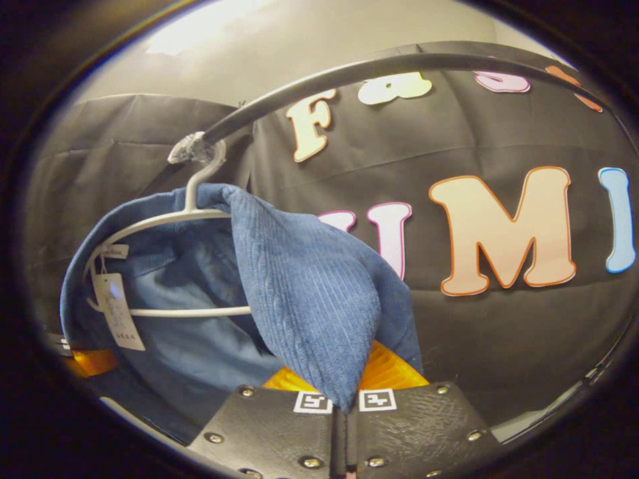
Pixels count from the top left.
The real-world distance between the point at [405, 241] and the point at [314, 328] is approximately 18 inches.
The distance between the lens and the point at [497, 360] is 11 inches.
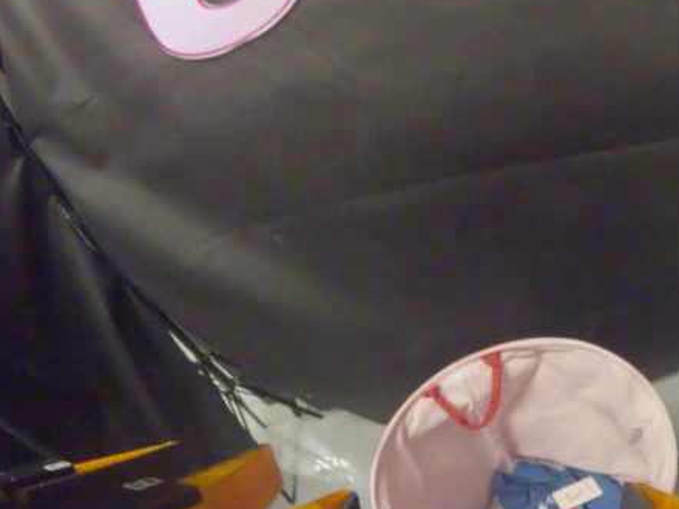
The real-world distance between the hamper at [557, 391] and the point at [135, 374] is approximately 32 inches.
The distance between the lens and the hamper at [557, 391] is 26 inches.
